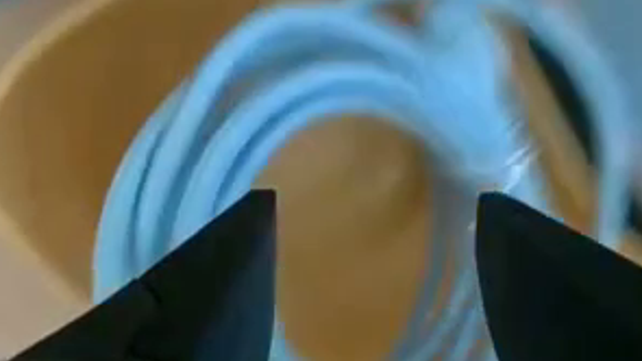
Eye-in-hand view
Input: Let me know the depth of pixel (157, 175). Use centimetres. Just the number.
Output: 14.9
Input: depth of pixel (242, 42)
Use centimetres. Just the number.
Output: 15.6
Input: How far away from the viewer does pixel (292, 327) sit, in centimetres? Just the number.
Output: 27.1
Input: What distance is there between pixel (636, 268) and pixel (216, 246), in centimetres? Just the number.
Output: 4.8
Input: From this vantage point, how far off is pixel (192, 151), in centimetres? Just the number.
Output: 15.4
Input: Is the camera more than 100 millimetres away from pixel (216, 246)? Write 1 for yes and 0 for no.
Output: 0
